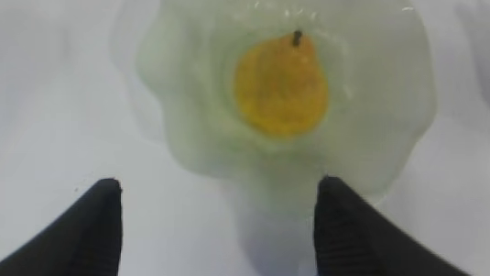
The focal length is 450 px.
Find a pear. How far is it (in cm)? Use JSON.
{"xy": [280, 85], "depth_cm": 29.6}
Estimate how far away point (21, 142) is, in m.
0.327
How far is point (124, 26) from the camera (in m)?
0.361
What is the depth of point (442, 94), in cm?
38.9
